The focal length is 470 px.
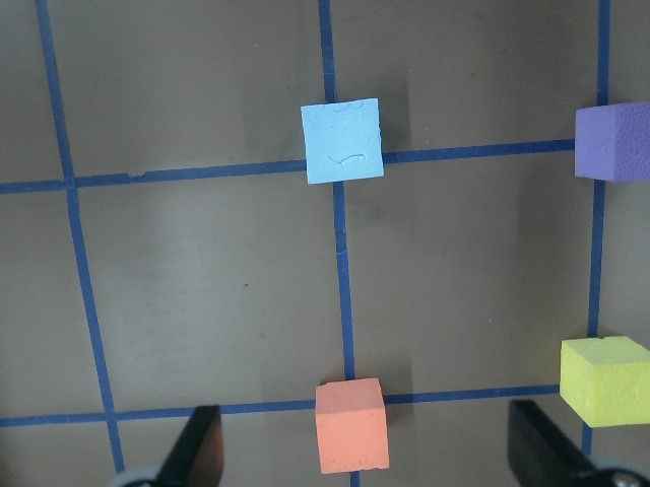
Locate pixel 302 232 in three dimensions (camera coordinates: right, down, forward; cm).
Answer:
(-2.3, -1.0, 43.6)

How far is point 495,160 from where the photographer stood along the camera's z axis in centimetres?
42.1

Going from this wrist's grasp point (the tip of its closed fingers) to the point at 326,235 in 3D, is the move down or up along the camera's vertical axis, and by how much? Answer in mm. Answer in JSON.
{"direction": "up", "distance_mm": 65}

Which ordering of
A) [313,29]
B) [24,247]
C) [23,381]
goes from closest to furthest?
[313,29], [24,247], [23,381]

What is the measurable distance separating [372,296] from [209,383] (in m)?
0.18

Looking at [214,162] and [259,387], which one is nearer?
[214,162]

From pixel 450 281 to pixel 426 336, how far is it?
5.9 centimetres

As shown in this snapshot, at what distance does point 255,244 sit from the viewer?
0.44 m

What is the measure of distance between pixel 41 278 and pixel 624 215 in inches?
21.50

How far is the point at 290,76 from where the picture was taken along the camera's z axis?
0.41 meters

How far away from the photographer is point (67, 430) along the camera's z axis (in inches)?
18.95

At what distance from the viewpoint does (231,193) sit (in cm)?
42.9

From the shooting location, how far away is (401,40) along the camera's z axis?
40.1 centimetres

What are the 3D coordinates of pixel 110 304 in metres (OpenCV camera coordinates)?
(-0.208, 0.059, 0.453)

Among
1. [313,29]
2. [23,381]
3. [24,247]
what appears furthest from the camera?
[23,381]

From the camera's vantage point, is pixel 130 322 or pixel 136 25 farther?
pixel 130 322

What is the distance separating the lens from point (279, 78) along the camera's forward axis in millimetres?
409

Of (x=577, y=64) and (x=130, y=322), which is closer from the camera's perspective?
(x=577, y=64)

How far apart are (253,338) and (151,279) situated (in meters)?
0.11

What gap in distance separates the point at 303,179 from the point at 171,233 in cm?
13.3

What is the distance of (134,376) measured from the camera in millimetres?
468

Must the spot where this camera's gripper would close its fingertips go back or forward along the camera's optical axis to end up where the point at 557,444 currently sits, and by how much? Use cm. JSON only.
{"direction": "back", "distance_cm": 4.3}

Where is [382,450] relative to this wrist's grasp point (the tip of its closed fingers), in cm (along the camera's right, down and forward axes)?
(3.6, 12.3, 25.0)

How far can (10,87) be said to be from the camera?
0.41 metres

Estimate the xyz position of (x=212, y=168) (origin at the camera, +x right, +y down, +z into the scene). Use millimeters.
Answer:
(-103, -67, 425)

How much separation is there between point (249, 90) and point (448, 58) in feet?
0.57

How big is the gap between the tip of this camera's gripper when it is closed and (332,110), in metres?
0.25
